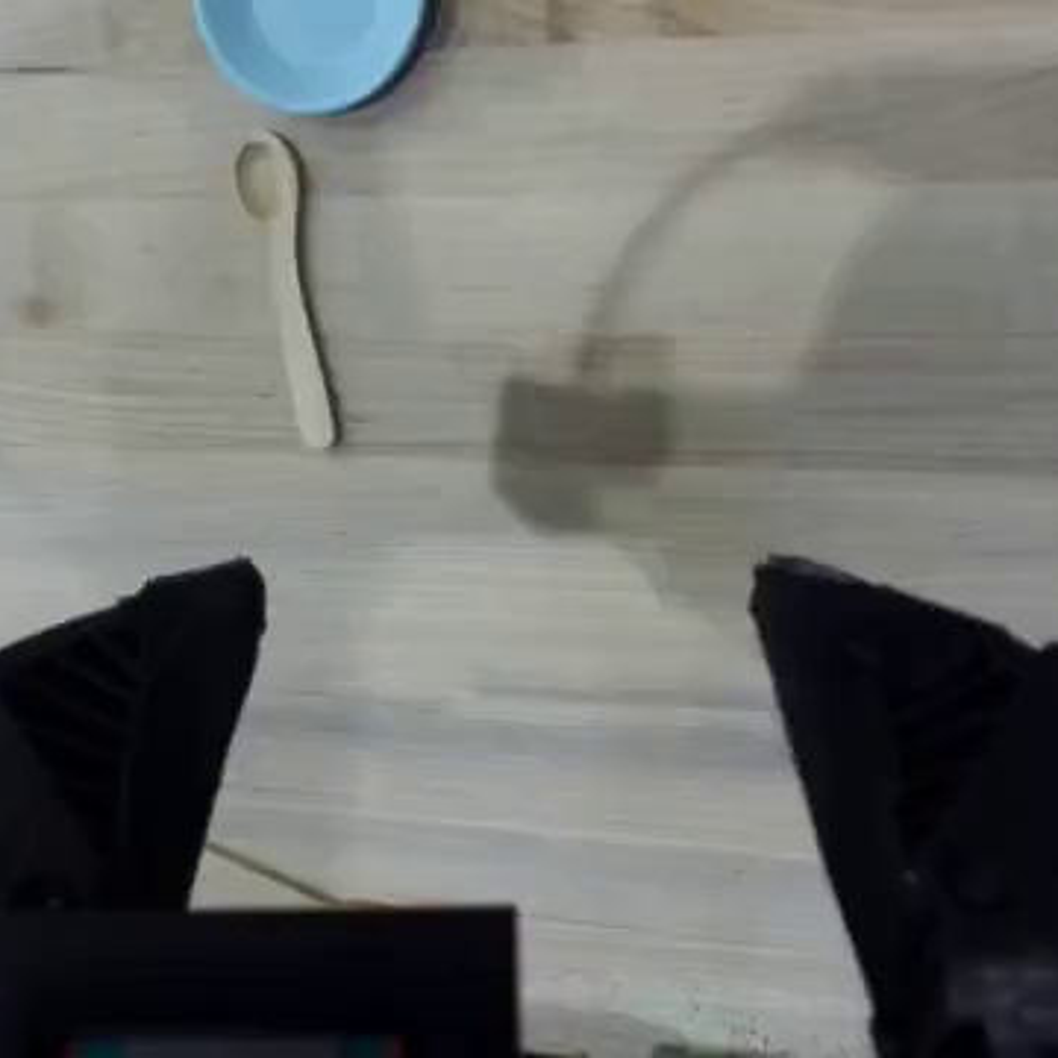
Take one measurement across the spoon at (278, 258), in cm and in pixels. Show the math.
True size: about 10.7 cm
Opposite edges: (260, 133), (306, 441)
Size in the image = sqrt((306 - 260)^2 + (441 - 133)^2) = 311 px
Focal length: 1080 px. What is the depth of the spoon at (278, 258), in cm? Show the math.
Distance = focal length * true size / size in the image = 1080 * 10.7 / 311 = 37.2 cm
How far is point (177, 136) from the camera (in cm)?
37.6
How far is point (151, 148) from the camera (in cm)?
37.9
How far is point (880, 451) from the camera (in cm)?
35.3
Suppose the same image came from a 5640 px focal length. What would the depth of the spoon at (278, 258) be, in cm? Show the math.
Distance = focal length * true size / size in the image = 5640 * 10.7 / 311 = 194.0 cm
